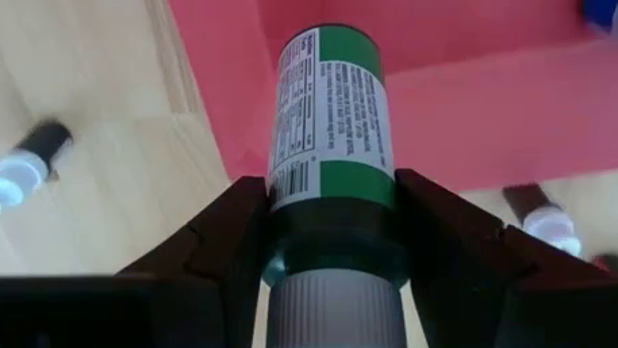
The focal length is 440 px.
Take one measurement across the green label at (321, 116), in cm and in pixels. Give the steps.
True size ≈ 2.8 cm
Edge pixels: (276, 118), (387, 115)
Size in the image = √((387 - 276)² + (118 - 115)²) = 111 px
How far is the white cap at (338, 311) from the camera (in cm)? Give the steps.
True size ≈ 2.3 cm
Edge pixels: (269, 311), (400, 311)
Size in the image = 400 - 269 = 131 px
Depth = focal length · true size / size in the image = 440 · 2.3 / 131 = 7.7 cm
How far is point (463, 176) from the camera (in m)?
0.155
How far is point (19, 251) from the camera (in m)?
0.264
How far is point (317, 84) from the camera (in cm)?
11.1
